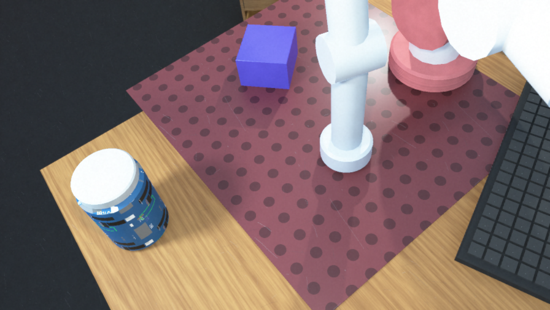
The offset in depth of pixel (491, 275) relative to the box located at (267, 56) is -17.2 centimeters.
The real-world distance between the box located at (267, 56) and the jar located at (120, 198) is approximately 32.5 centimeters.
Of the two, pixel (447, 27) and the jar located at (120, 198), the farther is the jar located at (120, 198).
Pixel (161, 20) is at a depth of 221.8 centimeters.
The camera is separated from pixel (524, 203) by 57.7 centimeters.
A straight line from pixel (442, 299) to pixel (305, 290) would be 16.0 centimeters long.
